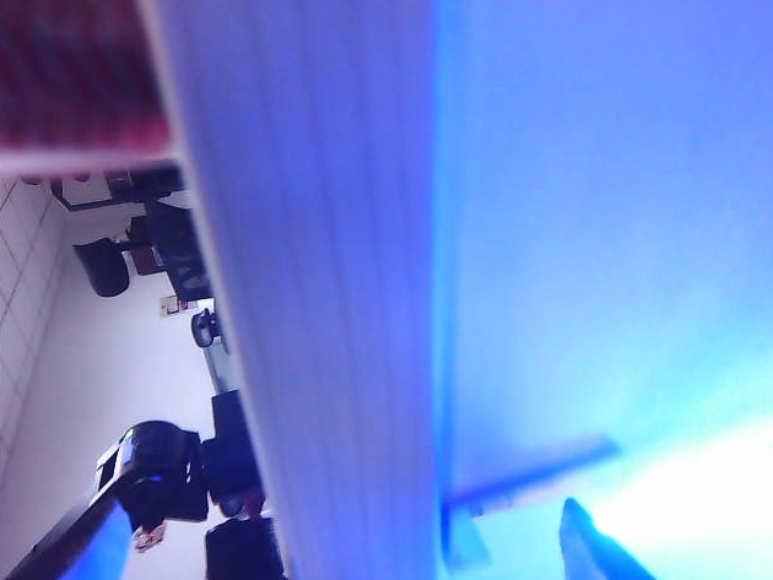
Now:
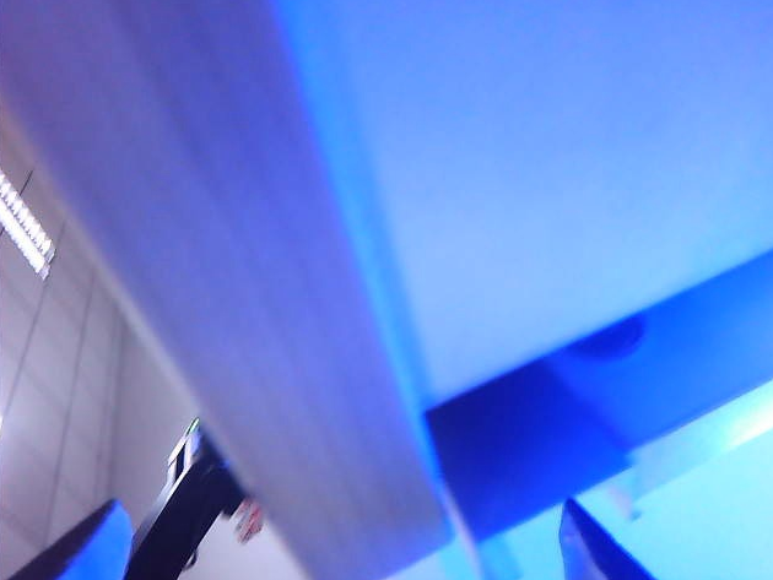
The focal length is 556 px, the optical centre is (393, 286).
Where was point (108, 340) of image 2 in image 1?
[32, 319]
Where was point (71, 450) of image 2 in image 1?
out of view
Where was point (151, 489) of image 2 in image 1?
[48, 485]
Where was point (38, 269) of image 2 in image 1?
out of view
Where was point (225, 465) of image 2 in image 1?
[157, 478]
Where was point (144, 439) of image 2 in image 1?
[50, 430]
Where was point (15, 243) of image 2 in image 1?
out of view
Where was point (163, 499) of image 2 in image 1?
[85, 503]
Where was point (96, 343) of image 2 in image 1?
[19, 321]
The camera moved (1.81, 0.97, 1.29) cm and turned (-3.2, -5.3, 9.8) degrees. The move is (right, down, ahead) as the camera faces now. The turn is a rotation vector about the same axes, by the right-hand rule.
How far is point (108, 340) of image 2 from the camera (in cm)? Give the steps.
Match in image 1: (32, 319)
Lens distortion: small
Corrected for the turn = (32, 319) rotated by (3.2, 5.3, -9.8) degrees = (110, 340)
Disparity in x = 110 - 108 = 2 px, too small to triangulate
Estimated depth: about 553.7 cm
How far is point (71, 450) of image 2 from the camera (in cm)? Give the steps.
Match in image 1: out of view, so can't triangulate
Estimated depth: about 408.8 cm
